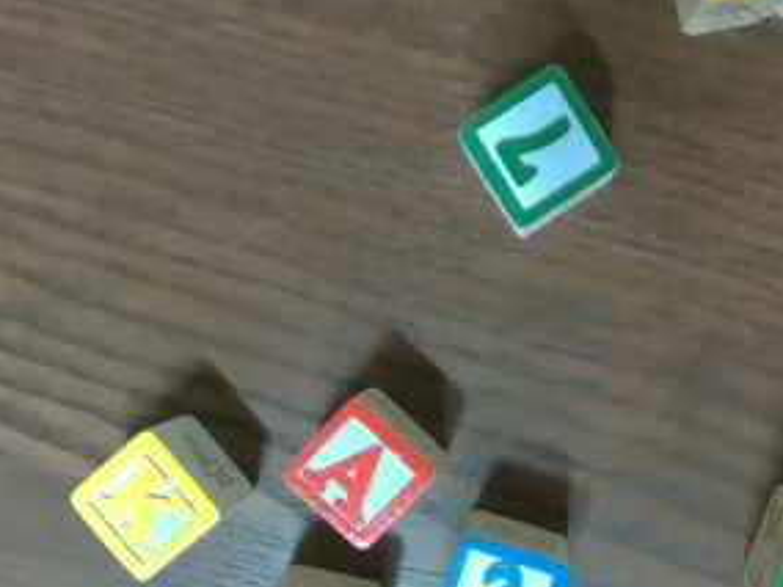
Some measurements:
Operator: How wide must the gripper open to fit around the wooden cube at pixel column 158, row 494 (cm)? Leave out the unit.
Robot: 3.9
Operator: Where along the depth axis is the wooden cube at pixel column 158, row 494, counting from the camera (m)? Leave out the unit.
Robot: 0.233
